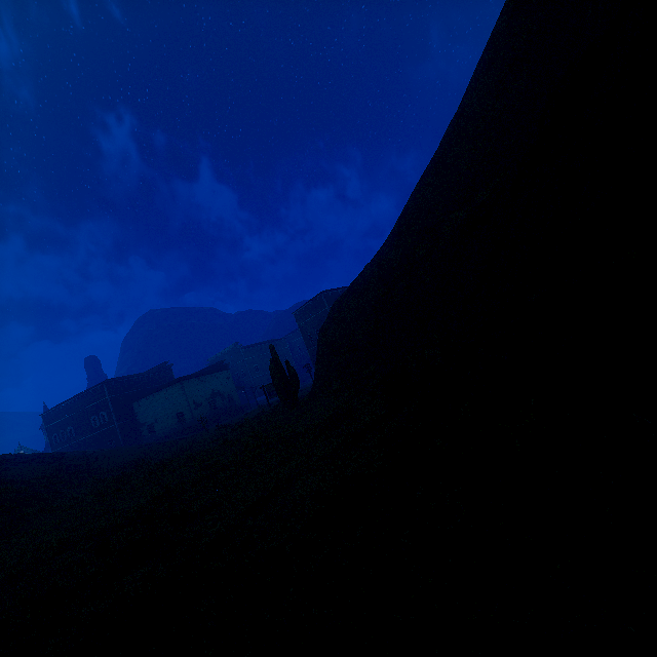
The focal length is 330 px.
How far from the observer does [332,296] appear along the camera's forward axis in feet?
148

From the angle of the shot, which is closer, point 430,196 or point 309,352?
point 430,196

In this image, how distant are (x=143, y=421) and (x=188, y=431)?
820 cm

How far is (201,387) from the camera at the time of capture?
46.8 meters

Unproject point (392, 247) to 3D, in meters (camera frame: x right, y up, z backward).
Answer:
(3.45, 4.34, -17.69)

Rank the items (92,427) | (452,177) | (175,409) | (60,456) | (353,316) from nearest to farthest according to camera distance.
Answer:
(452,177), (353,316), (60,456), (175,409), (92,427)

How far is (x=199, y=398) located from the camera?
45750mm

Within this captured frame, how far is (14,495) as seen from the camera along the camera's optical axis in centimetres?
1459

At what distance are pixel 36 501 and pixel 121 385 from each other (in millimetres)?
38733

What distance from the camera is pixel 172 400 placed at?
1761 inches

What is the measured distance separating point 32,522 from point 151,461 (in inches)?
483

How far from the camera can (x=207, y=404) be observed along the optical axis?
46625mm

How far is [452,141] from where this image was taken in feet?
49.0

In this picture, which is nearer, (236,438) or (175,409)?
(236,438)

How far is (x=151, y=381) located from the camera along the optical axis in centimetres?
5334

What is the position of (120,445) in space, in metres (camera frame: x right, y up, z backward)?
(-28.97, -16.24, -45.78)

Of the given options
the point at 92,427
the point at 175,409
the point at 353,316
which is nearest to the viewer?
the point at 353,316

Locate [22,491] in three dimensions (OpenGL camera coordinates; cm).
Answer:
(-1494, -793, -1602)

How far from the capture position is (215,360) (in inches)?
2862

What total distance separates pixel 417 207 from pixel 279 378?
38.9 ft

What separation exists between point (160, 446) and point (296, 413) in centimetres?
2272

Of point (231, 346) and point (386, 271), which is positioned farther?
point (231, 346)

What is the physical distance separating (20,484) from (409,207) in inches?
1052
